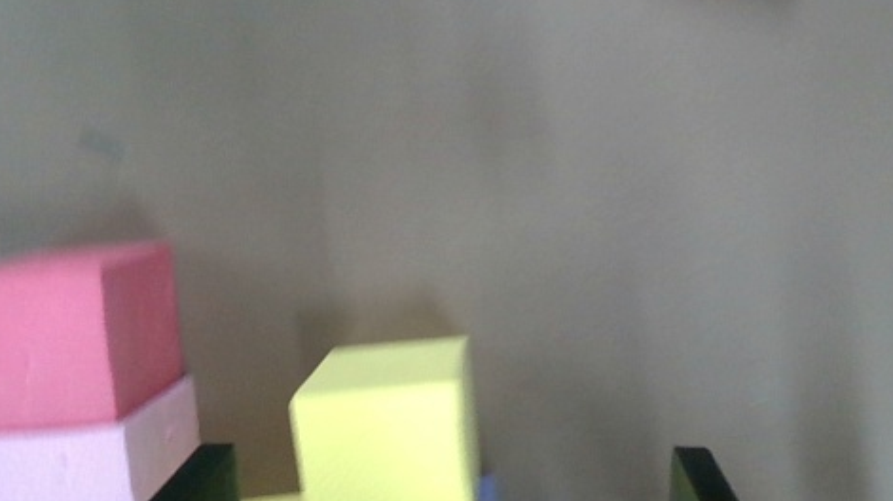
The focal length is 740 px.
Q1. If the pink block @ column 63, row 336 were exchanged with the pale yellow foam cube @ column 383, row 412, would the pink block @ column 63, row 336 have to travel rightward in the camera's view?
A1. yes

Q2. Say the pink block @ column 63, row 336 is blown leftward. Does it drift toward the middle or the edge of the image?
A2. the edge

